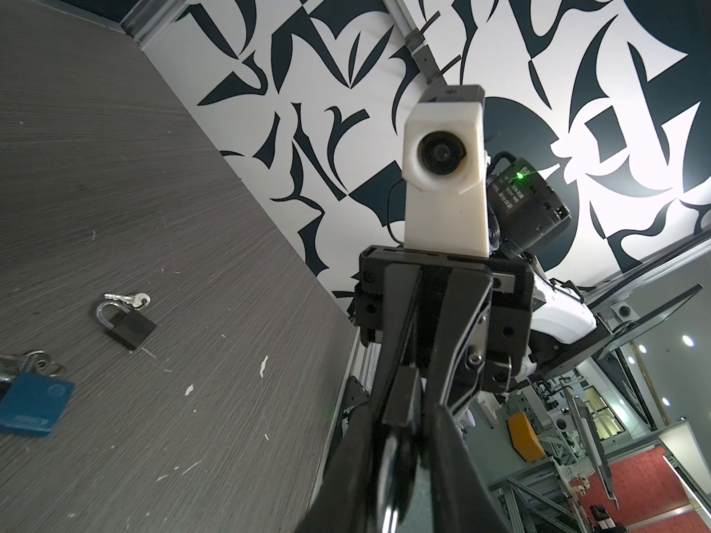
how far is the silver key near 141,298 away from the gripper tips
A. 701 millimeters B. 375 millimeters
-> B. 375 millimeters
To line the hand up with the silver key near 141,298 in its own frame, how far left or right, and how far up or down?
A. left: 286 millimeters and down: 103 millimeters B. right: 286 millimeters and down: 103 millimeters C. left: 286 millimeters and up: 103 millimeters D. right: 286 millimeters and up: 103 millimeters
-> A. left: 286 millimeters and down: 103 millimeters
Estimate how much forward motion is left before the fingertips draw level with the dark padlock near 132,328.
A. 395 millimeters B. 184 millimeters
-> B. 184 millimeters
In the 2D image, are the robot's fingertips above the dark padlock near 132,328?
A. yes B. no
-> B. no
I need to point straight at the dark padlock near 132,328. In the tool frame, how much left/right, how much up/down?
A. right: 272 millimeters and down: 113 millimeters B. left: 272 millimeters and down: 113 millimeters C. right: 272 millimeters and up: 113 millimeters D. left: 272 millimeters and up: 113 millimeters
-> B. left: 272 millimeters and down: 113 millimeters
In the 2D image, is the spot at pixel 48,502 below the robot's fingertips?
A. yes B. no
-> A. yes
